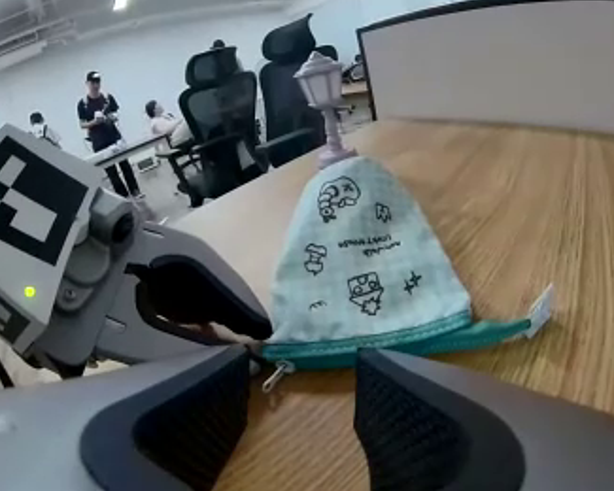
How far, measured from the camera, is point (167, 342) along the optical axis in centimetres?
15.2

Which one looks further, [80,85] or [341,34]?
[341,34]

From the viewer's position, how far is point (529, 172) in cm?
31.2

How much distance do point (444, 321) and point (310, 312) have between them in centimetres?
9.0

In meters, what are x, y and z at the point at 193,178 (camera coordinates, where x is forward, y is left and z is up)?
(1.748, 0.740, 0.428)

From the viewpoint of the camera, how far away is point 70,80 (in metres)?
3.540

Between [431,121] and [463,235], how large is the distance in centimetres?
45.6

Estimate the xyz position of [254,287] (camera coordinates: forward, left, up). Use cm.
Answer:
(27.3, 5.1, -4.1)

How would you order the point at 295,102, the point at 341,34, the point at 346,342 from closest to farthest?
1. the point at 346,342
2. the point at 295,102
3. the point at 341,34

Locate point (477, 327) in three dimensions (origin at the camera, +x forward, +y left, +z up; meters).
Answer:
(0.160, -0.104, -0.052)

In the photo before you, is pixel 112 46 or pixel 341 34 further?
pixel 341 34

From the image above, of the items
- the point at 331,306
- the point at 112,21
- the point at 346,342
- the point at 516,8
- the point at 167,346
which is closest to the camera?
the point at 167,346

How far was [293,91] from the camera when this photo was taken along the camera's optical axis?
1.209m

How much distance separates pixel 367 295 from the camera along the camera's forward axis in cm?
19.8

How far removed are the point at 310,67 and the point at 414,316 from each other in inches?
15.23

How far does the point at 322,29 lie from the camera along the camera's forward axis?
503.2cm

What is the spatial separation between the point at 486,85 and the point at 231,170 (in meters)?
1.347

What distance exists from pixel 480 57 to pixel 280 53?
1.021 m

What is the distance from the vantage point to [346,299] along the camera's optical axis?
0.666 feet

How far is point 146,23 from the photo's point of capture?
12.657ft

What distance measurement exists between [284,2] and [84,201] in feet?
24.132

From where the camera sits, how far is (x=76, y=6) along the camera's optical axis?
2966 mm
